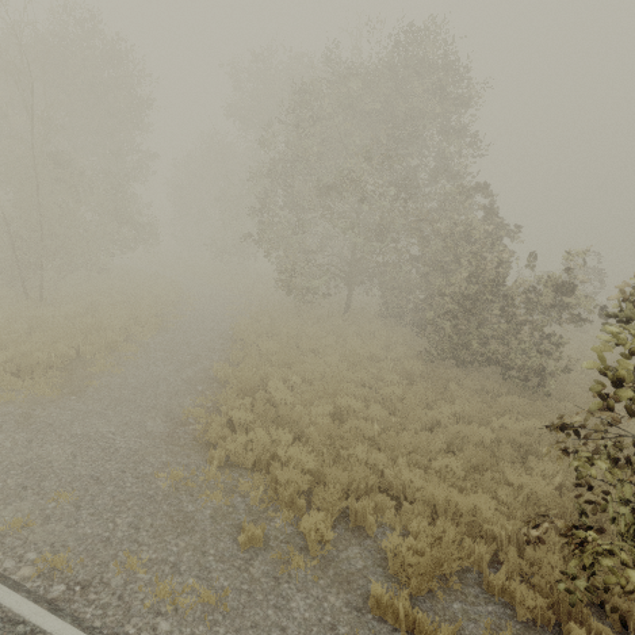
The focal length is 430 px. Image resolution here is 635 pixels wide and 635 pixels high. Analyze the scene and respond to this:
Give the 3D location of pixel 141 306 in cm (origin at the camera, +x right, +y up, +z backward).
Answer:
(-720, 46, -1699)

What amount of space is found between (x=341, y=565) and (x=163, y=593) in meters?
2.26

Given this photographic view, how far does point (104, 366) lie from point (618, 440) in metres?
11.2

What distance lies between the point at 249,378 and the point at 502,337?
26.5ft

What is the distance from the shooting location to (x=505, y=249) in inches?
543

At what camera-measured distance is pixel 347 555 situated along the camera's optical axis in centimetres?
611

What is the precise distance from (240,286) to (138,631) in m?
25.0

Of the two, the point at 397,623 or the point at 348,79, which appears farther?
the point at 348,79

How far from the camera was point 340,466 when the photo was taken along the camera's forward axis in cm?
821

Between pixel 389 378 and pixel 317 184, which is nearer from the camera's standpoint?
pixel 389 378

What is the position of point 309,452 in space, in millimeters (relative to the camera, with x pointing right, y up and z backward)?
(-196, -2514, -8371)

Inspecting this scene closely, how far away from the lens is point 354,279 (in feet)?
68.0

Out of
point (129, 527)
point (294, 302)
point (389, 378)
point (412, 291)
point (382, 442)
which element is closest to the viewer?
point (129, 527)

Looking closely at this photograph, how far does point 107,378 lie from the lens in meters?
11.1

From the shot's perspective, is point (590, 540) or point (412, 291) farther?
point (412, 291)

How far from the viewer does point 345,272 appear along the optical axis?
67.5 feet

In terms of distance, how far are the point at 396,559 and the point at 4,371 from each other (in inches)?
401

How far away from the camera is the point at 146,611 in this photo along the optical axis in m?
4.77

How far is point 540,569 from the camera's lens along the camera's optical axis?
640 cm

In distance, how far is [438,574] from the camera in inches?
222

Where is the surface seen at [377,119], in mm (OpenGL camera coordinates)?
(2382, 8132, -17536)

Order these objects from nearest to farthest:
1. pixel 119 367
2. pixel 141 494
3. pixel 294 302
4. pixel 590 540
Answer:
1. pixel 590 540
2. pixel 141 494
3. pixel 119 367
4. pixel 294 302

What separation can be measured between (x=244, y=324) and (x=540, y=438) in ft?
34.3
